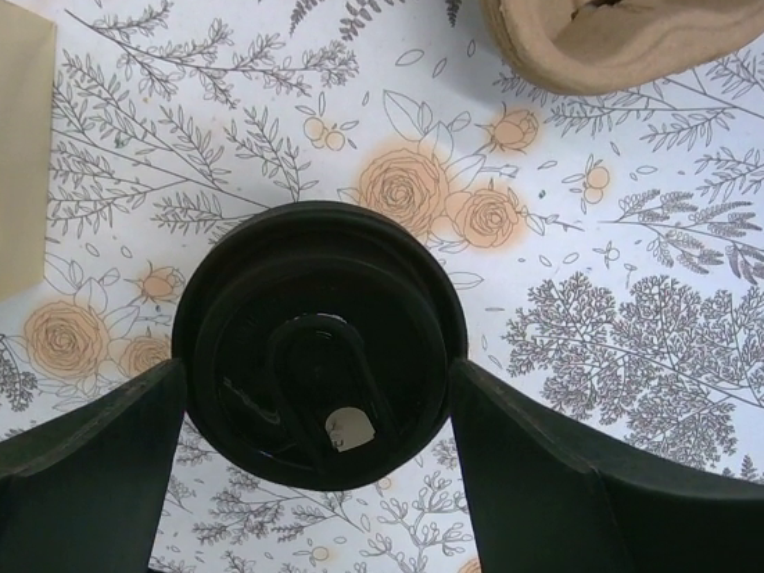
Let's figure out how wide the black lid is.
7.8 cm
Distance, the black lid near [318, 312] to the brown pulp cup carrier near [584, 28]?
15.2 cm
